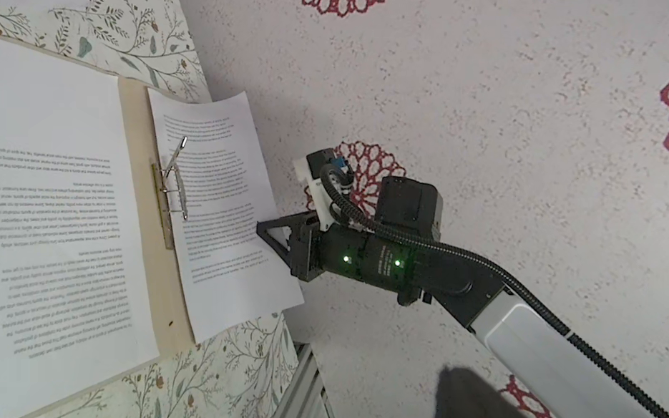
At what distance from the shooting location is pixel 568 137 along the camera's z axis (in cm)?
73.0

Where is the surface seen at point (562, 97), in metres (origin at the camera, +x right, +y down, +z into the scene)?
(0.295, -0.147, 0.718)

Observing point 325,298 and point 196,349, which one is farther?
point 325,298

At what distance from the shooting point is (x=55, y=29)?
44.2cm

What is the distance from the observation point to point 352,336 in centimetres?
86.4

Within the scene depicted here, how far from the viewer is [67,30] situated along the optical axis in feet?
1.508

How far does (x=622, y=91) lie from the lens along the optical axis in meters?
0.704

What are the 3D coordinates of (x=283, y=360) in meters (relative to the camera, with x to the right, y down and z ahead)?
(-0.086, 0.209, 0.773)

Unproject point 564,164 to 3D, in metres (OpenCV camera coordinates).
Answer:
(0.299, -0.065, 0.741)

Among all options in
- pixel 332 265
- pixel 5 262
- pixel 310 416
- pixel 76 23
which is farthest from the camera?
pixel 310 416

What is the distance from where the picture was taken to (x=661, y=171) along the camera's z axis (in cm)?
72.3

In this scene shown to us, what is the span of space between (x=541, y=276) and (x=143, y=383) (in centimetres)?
56.9

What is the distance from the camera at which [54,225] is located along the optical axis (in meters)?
0.397

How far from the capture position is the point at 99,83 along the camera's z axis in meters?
0.487

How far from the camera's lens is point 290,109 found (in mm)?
802

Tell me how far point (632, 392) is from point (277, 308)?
443 mm

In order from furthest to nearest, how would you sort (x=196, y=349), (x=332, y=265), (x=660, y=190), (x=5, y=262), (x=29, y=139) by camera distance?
(x=660, y=190) → (x=332, y=265) → (x=196, y=349) → (x=29, y=139) → (x=5, y=262)

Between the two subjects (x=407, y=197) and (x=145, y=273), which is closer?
(x=145, y=273)

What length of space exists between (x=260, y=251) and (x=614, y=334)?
49.2 cm

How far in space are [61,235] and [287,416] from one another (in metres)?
0.454

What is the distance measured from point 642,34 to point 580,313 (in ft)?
1.169

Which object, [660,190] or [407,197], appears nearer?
[407,197]

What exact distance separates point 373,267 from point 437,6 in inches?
14.78
